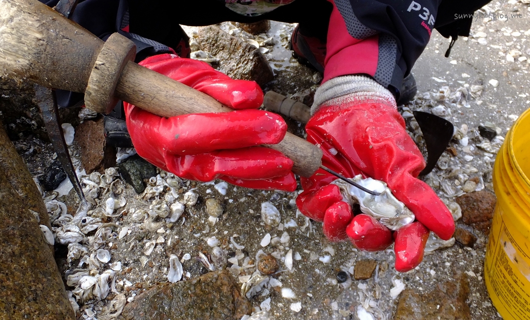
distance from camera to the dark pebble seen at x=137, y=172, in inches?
~23.8 inches
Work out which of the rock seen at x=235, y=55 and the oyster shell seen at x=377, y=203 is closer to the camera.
the oyster shell
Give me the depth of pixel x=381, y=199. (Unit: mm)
~424 millimetres
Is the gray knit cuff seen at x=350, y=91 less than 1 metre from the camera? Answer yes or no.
yes
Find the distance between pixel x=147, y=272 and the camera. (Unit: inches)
~20.4 inches
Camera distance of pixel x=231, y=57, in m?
~0.769 metres
